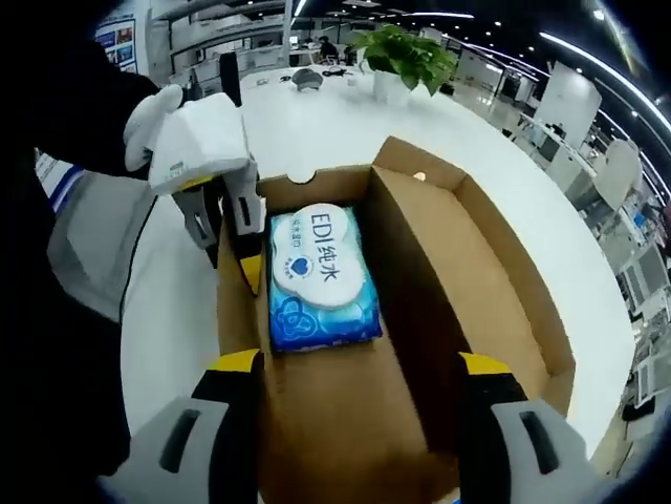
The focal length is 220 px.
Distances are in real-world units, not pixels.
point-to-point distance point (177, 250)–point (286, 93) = 737 millimeters
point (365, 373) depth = 188 millimeters
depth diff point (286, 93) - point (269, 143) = 245 millimeters
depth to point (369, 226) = 237 millimeters
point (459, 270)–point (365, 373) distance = 126 millimeters
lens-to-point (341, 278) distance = 172 millimeters
